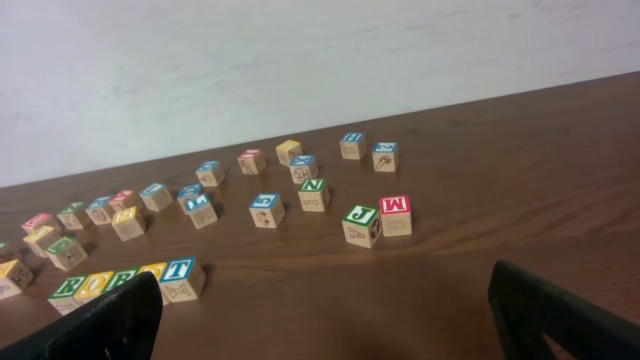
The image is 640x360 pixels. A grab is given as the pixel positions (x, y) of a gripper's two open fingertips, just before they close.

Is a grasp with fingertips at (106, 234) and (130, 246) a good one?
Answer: No

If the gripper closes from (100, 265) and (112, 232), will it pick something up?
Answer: No

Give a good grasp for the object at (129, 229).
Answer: [[113, 236], [152, 221]]

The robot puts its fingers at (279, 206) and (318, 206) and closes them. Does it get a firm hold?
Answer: No

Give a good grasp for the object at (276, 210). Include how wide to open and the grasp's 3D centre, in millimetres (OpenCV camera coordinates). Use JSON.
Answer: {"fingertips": [[258, 236], [283, 198]], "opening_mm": 74, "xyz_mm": [-56, 47, 403]}

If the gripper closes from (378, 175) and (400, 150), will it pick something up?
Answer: Yes

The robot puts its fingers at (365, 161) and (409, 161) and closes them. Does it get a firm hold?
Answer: Yes

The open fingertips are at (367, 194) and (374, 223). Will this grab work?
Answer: No

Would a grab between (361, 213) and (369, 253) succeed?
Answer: Yes

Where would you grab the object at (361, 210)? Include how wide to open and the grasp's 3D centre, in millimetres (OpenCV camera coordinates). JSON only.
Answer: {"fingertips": [[351, 247], [413, 212]], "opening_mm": 81, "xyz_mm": [70, 54, 342]}

